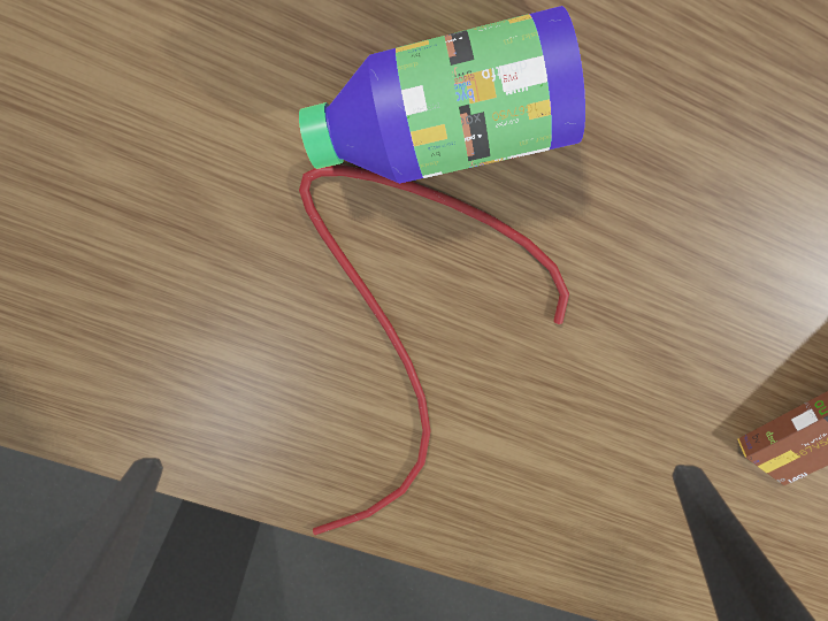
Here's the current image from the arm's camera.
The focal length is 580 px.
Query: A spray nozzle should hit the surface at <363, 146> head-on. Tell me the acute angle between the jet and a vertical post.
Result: around 37°
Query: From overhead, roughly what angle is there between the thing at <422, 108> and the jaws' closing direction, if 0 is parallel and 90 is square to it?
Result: around 13°
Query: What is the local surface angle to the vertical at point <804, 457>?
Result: around 81°
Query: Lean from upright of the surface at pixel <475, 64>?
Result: around 53°
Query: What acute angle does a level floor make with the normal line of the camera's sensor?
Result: around 60°
